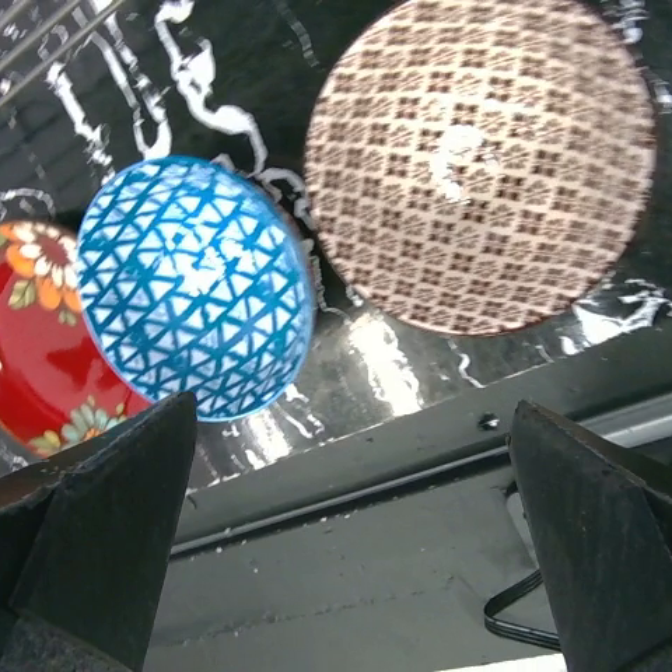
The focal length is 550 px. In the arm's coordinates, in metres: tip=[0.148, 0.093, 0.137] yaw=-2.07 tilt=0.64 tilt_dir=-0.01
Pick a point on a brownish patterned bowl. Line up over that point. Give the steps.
Brownish patterned bowl: pixel (482, 139)
Going straight down, the gripper lands at: (439, 304)
Error right in the picture: about 0.023 m
Error up in the picture: about 0.073 m
Picture right, in the arm's axes = (cos(yaw), sin(yaw)) = (cos(-2.07), sin(-2.07)) = (-0.479, -0.878)
Picture up, in the arm's axes = (-sin(yaw), cos(yaw)) = (0.878, -0.479)
Move = error right * picture right + error up * picture up = 0.023 * (-0.479, -0.878) + 0.073 * (0.878, -0.479) = (0.053, -0.055) m
New position = tip + move = (0.148, 0.093) + (0.053, -0.055) = (0.201, 0.038) m
Distance to move = sqrt(0.053^2 + (-0.055)^2) = 0.076 m
Lined up before the move (within 0.02 m)? 0.076 >= 0.02, so no
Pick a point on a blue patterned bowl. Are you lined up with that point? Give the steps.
Blue patterned bowl: pixel (196, 286)
Going straight down, the gripper lands at: (439, 304)
Error right in the picture: about -0.106 m
Error up in the picture: about 0.011 m
Picture right, in the arm's axes = (cos(yaw), sin(yaw)) = (cos(-2.07), sin(-2.07)) = (-0.479, -0.878)
Picture up, in the arm's axes = (-sin(yaw), cos(yaw)) = (0.878, -0.479)
Move = error right * picture right + error up * picture up = -0.106 * (-0.479, -0.878) + 0.011 * (0.878, -0.479) = (0.060, 0.088) m
New position = tip + move = (0.148, 0.093) + (0.060, 0.088) = (0.208, 0.181) m
Distance to move = sqrt(0.060^2 + 0.088^2) = 0.107 m
Lined up (within 0.02 m)? 0.107 >= 0.02, so no
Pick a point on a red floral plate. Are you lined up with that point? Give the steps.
Red floral plate: pixel (31, 360)
Going straight down, the gripper lands at: (439, 304)
Error right in the picture: about -0.259 m
Error up in the picture: about -0.054 m
Picture right, in the arm's axes = (cos(yaw), sin(yaw)) = (cos(-2.07), sin(-2.07)) = (-0.479, -0.878)
Picture up, in the arm's axes = (-sin(yaw), cos(yaw)) = (0.878, -0.479)
Move = error right * picture right + error up * picture up = -0.259 * (-0.479, -0.878) + (-0.054) * (0.878, -0.479) = (0.077, 0.253) m
New position = tip + move = (0.148, 0.093) + (0.077, 0.253) = (0.225, 0.346) m
Distance to move = sqrt(0.077^2 + 0.253^2) = 0.264 m
Lined up (within 0.02 m)? 0.264 >= 0.02, so no
